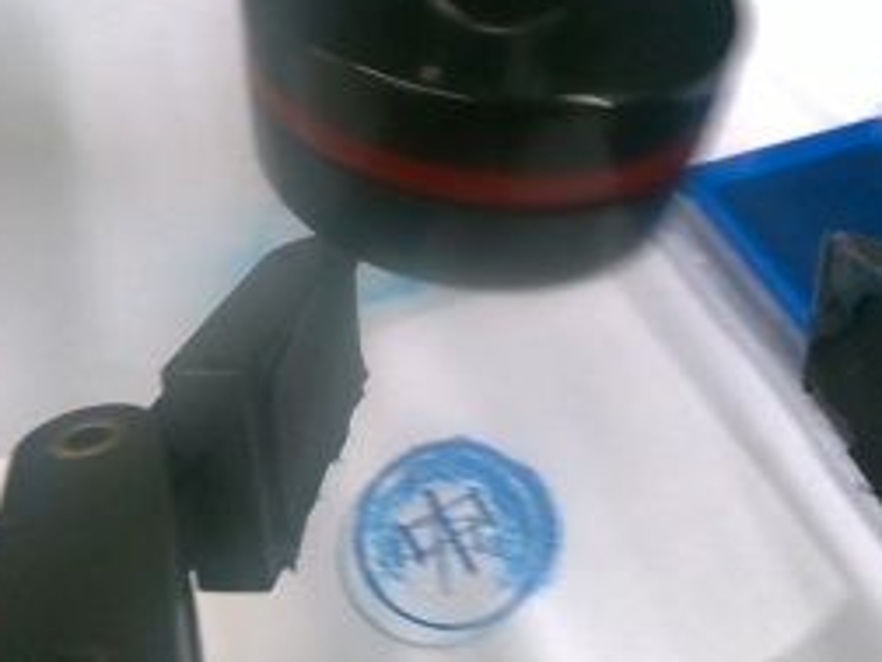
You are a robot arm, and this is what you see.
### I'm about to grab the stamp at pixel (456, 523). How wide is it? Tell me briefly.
The width of the stamp at pixel (456, 523) is 4.5 cm.

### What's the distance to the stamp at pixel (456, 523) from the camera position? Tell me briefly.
From the lens, the stamp at pixel (456, 523) is about 16.1 cm away.

